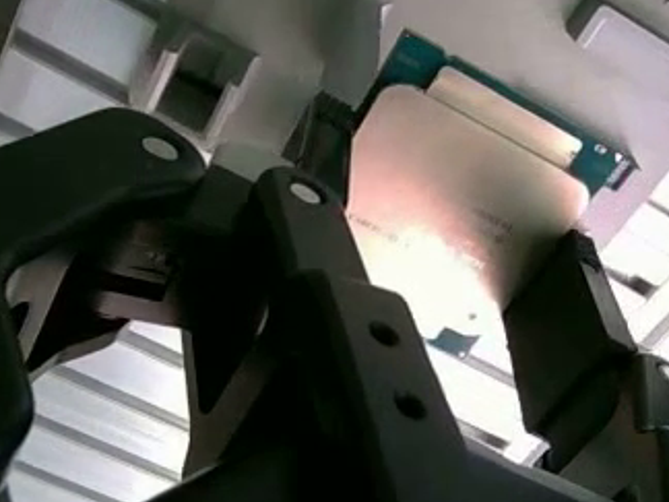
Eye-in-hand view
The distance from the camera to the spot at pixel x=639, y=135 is 34.0 cm.
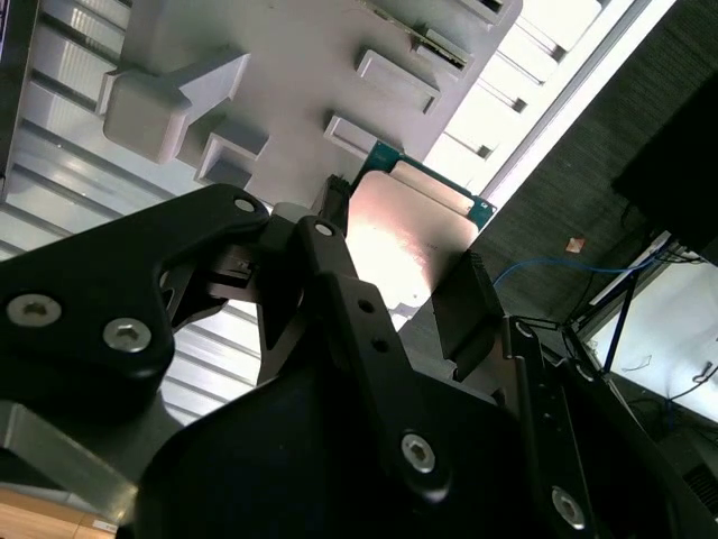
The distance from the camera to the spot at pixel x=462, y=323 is 14.1 cm.
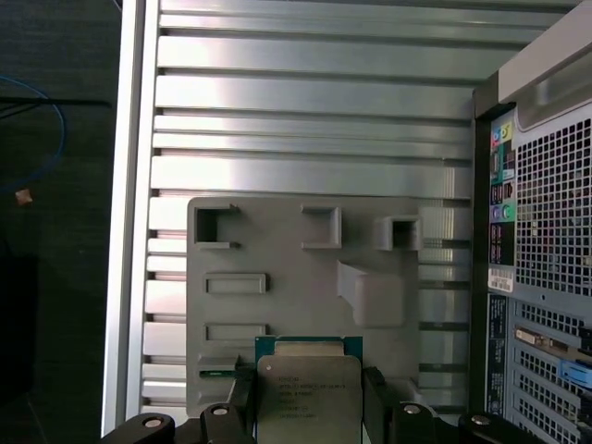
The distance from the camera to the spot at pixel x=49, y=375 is 116.3 cm.
